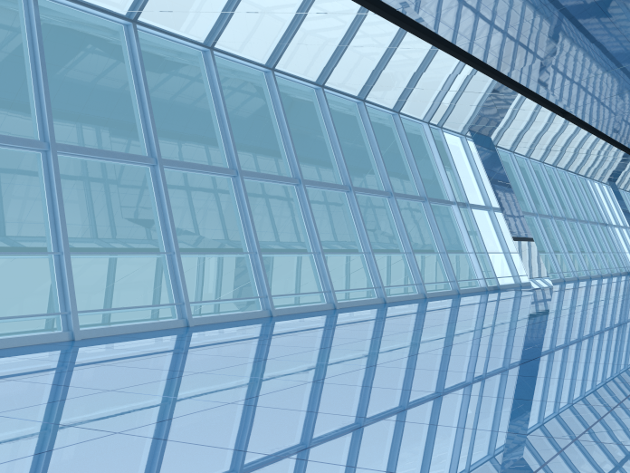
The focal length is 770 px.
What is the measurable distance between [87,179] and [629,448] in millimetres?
48964

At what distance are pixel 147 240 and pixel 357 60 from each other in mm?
36457

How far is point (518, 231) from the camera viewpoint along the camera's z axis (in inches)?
870

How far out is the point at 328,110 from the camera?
54.9 feet

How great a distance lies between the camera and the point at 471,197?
2193 cm

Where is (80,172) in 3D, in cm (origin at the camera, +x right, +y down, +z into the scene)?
(-1528, -400, 5026)

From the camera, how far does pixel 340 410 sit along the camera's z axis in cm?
490

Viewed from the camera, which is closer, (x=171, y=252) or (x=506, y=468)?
(x=506, y=468)

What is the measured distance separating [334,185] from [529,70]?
5102 millimetres

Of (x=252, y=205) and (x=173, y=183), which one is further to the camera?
(x=173, y=183)

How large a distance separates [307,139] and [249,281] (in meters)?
7.93

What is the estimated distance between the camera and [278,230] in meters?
41.4

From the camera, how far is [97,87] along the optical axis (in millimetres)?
50421

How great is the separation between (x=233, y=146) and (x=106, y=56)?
40.8 m

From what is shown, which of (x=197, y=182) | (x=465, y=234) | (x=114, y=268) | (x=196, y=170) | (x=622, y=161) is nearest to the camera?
(x=196, y=170)

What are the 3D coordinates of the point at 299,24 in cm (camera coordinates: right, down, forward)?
(-20, -278, 1006)

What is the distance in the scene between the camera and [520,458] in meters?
3.75

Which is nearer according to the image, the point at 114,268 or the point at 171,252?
the point at 171,252

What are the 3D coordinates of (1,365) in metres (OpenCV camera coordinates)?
(-2.68, 1.06, 7.02)

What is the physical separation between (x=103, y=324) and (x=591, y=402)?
151ft

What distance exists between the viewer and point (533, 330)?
9.84 metres

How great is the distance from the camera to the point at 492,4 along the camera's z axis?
29.6 feet

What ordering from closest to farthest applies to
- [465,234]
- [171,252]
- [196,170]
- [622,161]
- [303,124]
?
[171,252] → [196,170] → [465,234] → [622,161] → [303,124]
